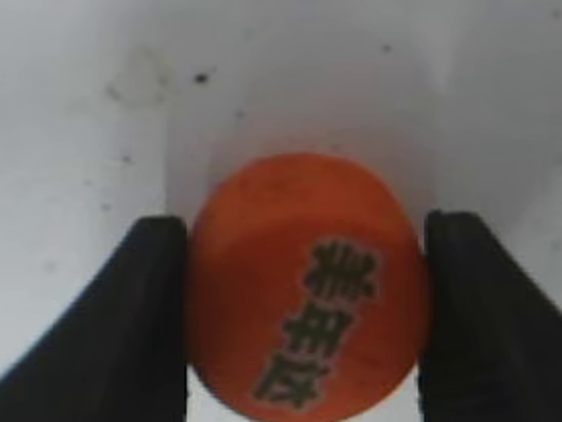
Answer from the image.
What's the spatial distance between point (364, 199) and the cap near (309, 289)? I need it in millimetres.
11 millimetres

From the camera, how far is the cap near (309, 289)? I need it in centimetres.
I'd estimate 10.9 centimetres.

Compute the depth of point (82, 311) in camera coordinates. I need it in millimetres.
Around 97 millimetres.

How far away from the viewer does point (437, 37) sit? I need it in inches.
Close to 4.5 inches.

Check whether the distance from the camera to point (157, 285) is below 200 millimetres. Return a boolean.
True

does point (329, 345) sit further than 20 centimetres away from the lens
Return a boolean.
False

